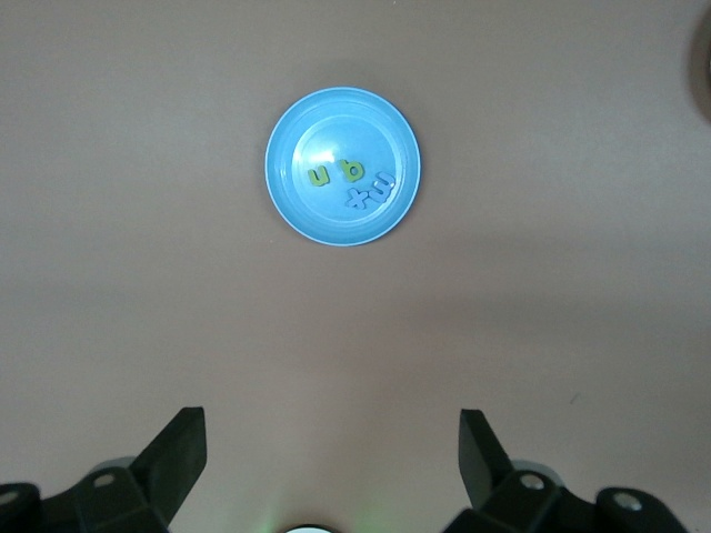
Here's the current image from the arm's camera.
Would you mind estimating how wide the blue plate is? Round it.
8 inches

Estimate the distance from the camera to the blue plate. Round it.
22 inches

